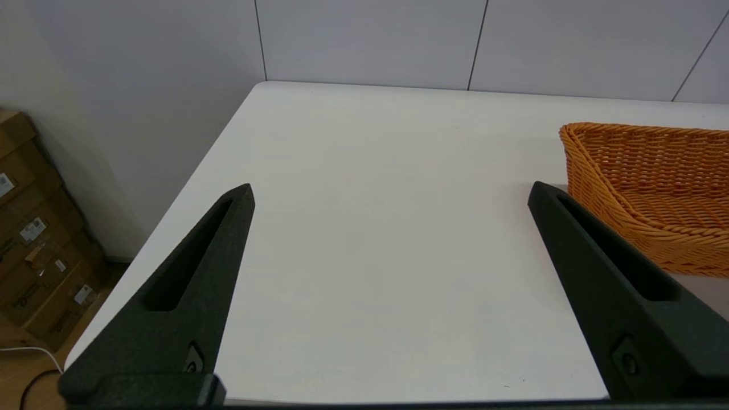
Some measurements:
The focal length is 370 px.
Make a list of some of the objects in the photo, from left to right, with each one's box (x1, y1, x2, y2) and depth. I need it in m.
1. brown cardboard box: [0, 110, 35, 158]; 0.820 m
2. brown cardboard box: [0, 140, 51, 206]; 0.846 m
3. brown cardboard box: [0, 189, 77, 280]; 0.860 m
4. brown cardboard box: [0, 169, 62, 237]; 0.856 m
5. brown cardboard box: [0, 231, 99, 326]; 0.894 m
6. brown cardboard box: [0, 245, 103, 351]; 0.971 m
7. orange wicker basket: [560, 122, 729, 277]; 0.469 m

